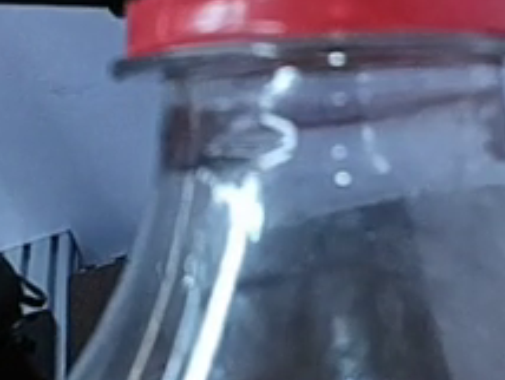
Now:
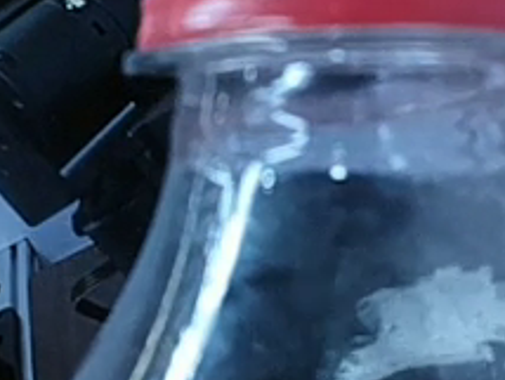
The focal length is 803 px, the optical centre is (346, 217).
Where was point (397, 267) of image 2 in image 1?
moved
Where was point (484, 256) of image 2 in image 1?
moved
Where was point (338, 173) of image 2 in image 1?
moved
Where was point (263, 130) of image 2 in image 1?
moved
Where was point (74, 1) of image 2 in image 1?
moved
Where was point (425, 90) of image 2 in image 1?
moved
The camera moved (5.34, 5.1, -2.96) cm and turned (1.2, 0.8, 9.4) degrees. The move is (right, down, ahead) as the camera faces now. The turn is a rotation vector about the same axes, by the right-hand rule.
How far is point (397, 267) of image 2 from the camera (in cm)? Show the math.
Match in image 1: it moved, so can't triangulate
Depth ≈ 5.9 cm
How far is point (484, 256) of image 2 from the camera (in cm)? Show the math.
Match in image 1: it moved, so can't triangulate
Depth ≈ 6.1 cm
